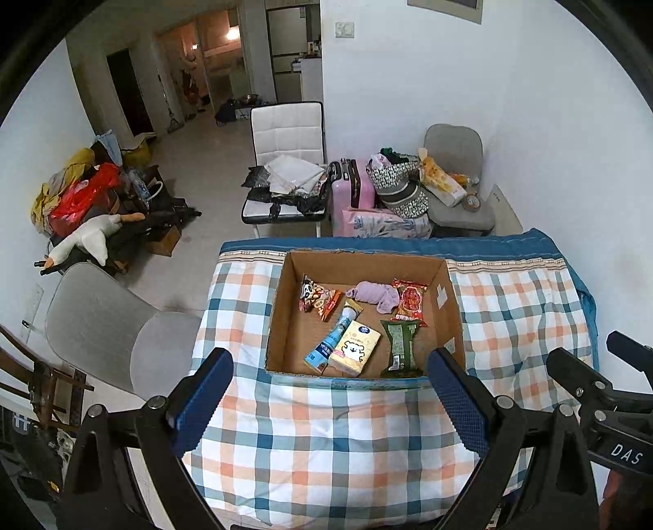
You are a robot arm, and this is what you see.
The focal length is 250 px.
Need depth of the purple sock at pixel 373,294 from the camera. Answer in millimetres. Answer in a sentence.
The z-distance from the camera to the purple sock at pixel 373,294 is 517 mm.

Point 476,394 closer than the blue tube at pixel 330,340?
Yep.

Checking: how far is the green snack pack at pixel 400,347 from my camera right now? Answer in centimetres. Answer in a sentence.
Measured from the camera, the green snack pack at pixel 400,347 is 42.9 cm away.

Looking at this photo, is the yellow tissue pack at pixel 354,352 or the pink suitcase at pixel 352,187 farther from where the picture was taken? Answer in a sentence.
Comparing the yellow tissue pack at pixel 354,352 with the pink suitcase at pixel 352,187, the object at greater depth is the pink suitcase.

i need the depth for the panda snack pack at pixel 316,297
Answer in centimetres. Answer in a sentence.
The range from the camera to the panda snack pack at pixel 316,297 is 49.6 cm.

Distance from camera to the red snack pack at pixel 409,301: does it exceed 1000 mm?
Nope.

